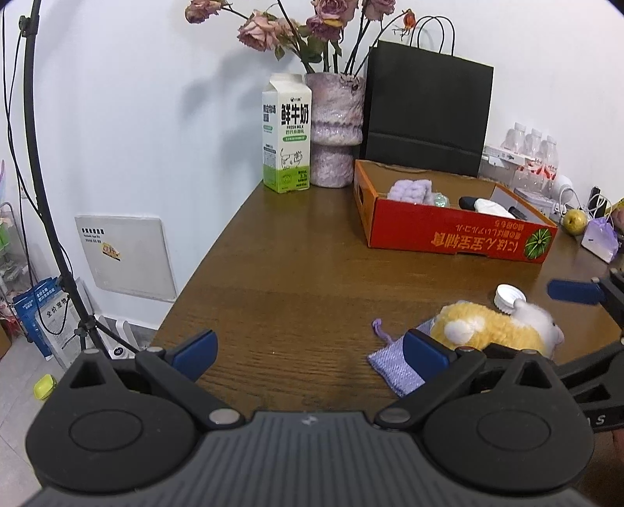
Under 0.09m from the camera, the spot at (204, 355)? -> no
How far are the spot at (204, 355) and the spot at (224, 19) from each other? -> 0.752m
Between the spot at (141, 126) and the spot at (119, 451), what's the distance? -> 0.861m
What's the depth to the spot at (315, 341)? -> 0.244m
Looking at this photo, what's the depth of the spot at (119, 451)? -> 0.040m
